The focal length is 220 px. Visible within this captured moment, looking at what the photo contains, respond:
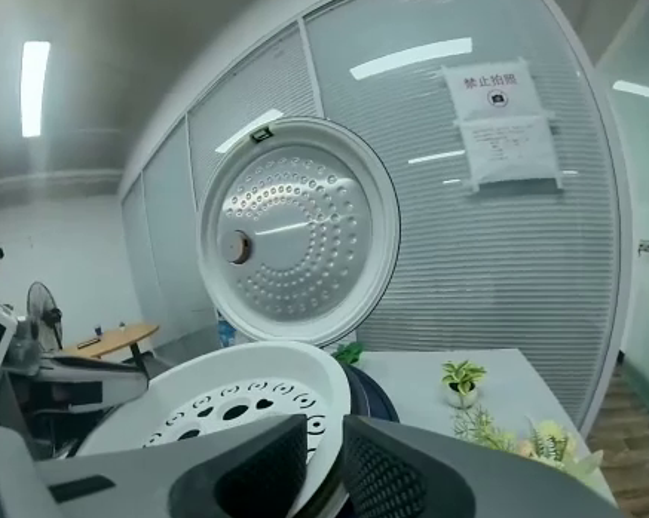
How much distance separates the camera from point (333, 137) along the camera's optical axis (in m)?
0.239

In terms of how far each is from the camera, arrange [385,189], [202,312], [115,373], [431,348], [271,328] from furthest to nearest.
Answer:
[202,312] → [431,348] → [271,328] → [385,189] → [115,373]

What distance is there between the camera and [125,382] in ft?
0.442

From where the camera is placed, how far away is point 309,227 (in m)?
0.258

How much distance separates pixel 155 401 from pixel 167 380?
0.077 feet

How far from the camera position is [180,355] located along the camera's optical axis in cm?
214.2

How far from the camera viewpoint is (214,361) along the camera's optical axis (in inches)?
7.50

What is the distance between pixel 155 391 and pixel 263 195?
250 millimetres

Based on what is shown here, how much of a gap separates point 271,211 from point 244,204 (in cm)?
4.6

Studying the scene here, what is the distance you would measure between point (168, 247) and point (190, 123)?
3.581 ft

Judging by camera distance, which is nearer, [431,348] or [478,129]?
[478,129]

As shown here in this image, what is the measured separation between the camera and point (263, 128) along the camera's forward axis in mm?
257

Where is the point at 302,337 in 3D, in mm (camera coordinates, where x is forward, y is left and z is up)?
(246, 26, -90)

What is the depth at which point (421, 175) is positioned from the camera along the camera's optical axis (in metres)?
0.822

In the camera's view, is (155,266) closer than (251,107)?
No

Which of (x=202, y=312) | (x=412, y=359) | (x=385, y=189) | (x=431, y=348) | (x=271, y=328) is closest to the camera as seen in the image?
(x=385, y=189)

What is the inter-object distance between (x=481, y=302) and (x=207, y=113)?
6.511 ft

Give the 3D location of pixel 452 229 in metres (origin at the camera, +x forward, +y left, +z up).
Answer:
(0.786, -0.471, 0.124)

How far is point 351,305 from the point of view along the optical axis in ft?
0.788

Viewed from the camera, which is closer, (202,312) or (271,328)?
(271,328)

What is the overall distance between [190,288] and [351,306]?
1915 mm

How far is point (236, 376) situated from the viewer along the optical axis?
0.188 m

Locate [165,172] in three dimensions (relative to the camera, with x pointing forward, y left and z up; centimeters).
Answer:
(179.3, 141.6, 83.9)
